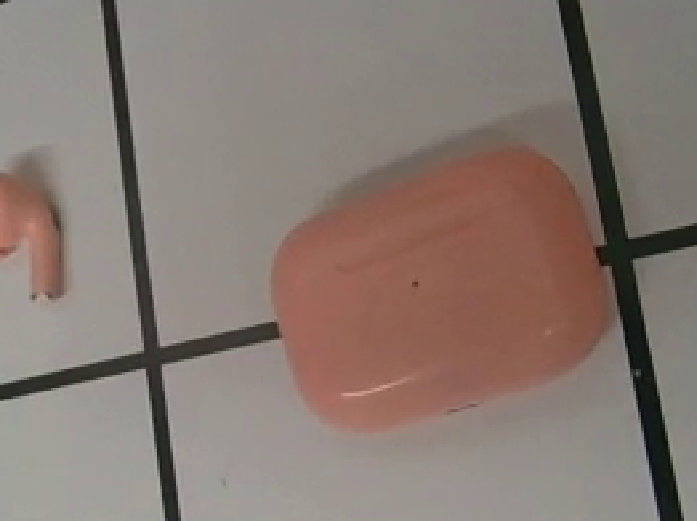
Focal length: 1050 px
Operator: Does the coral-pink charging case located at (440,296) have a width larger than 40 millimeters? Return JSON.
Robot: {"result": true}
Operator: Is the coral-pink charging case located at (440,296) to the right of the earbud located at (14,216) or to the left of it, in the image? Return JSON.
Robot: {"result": "right"}
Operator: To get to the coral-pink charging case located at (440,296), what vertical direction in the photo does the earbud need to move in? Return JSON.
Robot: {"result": "down"}
